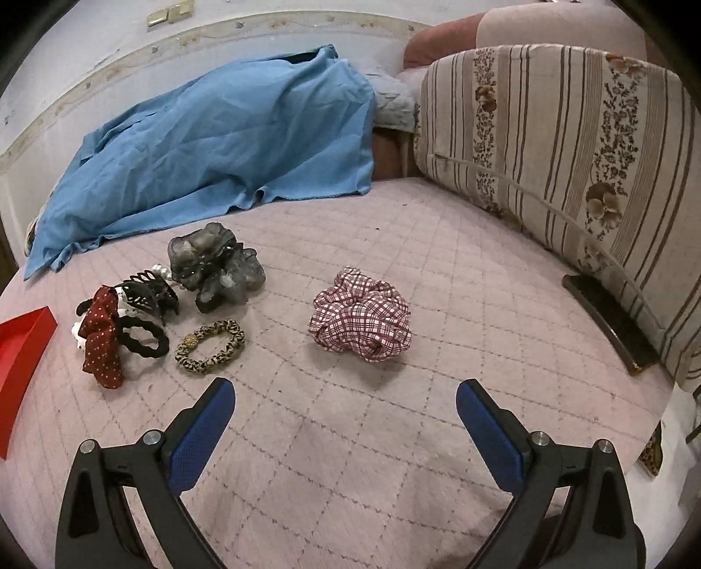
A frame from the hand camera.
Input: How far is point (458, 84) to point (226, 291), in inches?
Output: 21.5
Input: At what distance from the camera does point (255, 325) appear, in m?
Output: 0.229
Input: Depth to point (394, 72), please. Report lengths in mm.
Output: 577
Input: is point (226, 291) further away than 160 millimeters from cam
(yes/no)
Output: Yes
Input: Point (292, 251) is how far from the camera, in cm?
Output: 32.9
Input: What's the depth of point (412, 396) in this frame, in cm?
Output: 16.6
